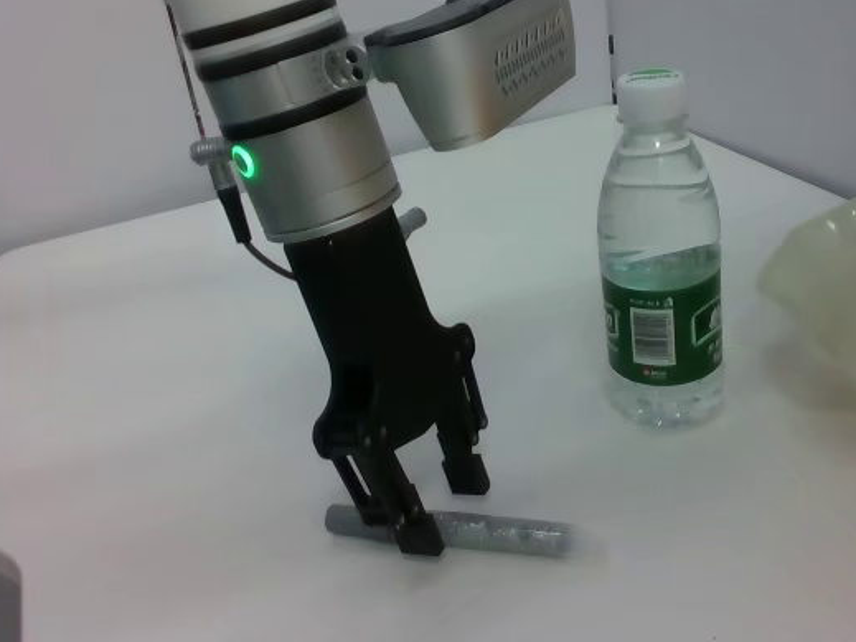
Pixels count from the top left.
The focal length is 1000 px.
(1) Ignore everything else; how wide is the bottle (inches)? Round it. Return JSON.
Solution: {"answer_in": 2}
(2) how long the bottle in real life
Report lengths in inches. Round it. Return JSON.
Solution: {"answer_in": 7}
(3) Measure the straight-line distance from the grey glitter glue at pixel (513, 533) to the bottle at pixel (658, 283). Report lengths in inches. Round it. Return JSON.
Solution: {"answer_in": 5}
